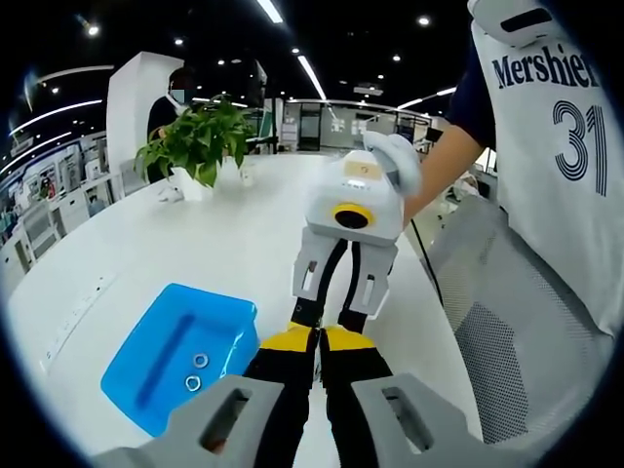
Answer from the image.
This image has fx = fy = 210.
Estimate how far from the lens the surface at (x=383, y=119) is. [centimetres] 506.8 cm.
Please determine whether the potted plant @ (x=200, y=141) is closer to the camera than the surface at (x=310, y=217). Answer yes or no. No.
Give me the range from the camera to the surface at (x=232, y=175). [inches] 36.3 in.
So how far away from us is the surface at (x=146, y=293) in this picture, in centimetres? 23.7 cm.
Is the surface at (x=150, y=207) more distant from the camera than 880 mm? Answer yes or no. No.
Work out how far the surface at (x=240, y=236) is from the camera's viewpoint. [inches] 16.4 in.
